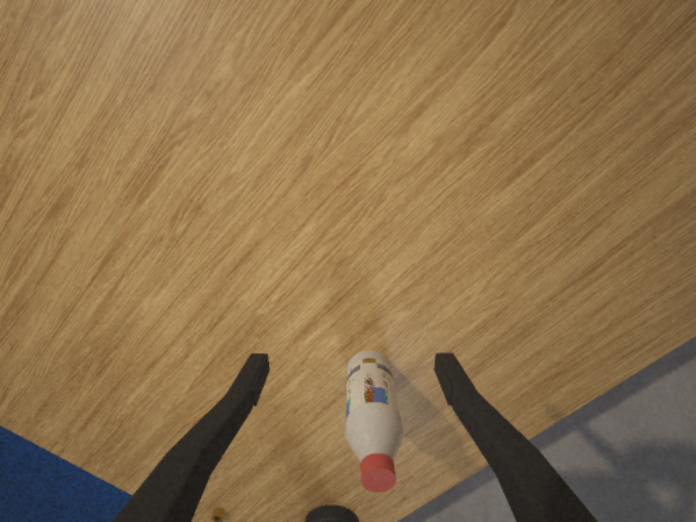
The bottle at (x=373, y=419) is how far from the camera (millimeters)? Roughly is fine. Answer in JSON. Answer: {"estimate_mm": 272}
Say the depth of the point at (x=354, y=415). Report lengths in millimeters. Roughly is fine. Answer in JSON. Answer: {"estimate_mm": 284}
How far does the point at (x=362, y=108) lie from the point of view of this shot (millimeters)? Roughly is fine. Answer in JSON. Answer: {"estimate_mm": 274}
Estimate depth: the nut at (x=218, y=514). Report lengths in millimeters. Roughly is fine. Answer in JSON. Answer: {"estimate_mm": 461}
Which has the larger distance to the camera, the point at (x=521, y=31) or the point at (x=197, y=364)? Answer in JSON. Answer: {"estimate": "point at (x=197, y=364)"}
